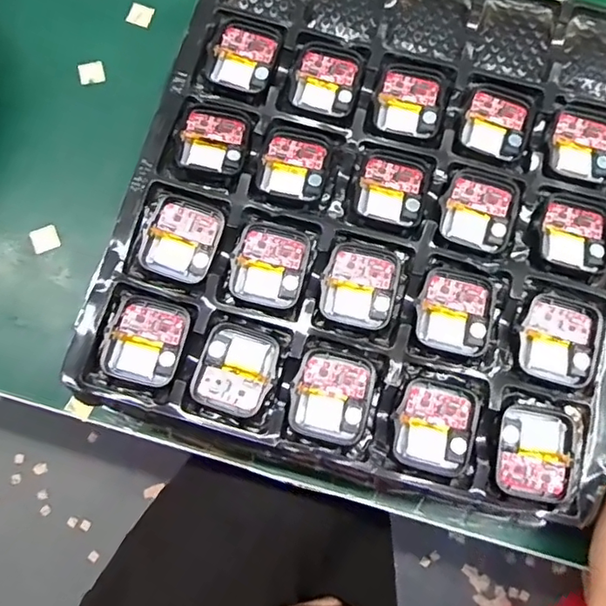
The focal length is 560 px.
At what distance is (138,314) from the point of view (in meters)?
0.277

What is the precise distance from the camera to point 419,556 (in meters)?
0.964

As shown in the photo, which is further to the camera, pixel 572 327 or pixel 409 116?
pixel 409 116

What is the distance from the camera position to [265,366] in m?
0.277

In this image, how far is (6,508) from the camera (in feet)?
3.181

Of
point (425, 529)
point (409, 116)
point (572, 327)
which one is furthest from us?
point (425, 529)

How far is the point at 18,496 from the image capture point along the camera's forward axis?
0.970 meters

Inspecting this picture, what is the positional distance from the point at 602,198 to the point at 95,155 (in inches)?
12.72

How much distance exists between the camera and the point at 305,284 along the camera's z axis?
0.285 meters

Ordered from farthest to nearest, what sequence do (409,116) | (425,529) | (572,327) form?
(425,529)
(409,116)
(572,327)

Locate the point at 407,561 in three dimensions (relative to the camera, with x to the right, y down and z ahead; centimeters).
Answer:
(18.2, 44.8, 96.2)

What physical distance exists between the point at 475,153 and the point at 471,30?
8.1 cm

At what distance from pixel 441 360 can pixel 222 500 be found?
0.246 metres

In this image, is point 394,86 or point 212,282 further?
point 394,86

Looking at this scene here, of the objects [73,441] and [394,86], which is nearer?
[394,86]

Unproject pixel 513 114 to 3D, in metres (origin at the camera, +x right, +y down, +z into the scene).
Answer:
(0.118, -0.105, 0.310)

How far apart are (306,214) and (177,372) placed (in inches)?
4.12

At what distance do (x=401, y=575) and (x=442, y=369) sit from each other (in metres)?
0.817

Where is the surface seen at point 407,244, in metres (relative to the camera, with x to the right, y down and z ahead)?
(0.055, -0.031, 0.290)

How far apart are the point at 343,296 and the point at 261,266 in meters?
0.045

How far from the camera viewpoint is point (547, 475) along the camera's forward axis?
26.2cm

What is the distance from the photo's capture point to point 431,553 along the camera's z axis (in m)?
0.968

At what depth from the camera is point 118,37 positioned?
381mm
